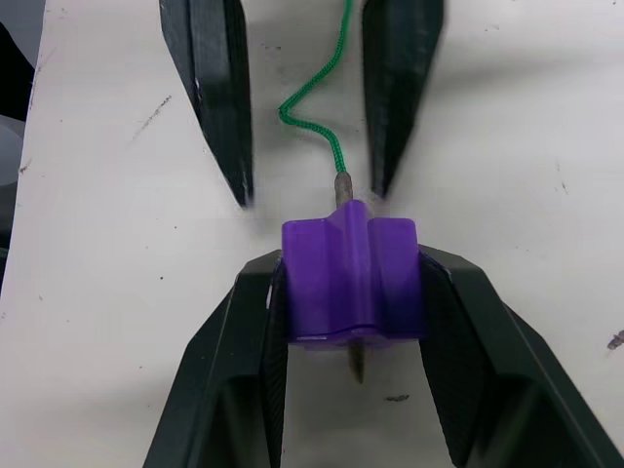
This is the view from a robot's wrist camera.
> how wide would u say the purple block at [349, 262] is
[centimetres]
I'd say 2.9 centimetres.
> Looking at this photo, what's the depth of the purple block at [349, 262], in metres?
Around 0.079 metres.
